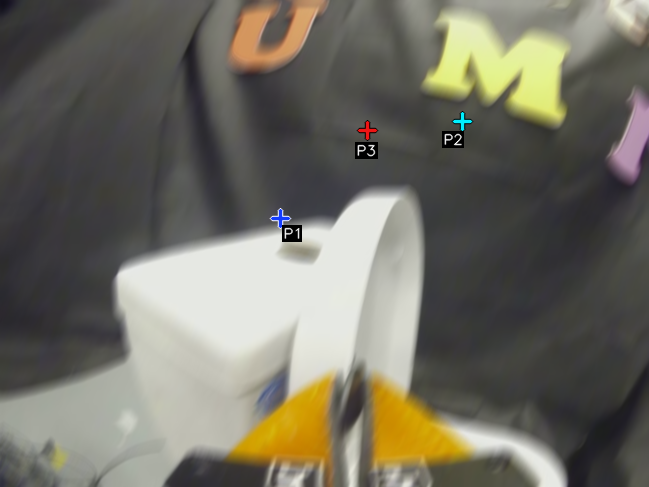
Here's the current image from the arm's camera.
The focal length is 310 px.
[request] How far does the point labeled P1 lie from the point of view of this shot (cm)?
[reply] 102.7 cm
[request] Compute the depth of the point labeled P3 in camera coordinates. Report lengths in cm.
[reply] 86.1 cm
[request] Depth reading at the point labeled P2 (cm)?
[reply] 74.2 cm
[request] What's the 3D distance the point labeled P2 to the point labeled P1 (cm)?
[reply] 66.5 cm
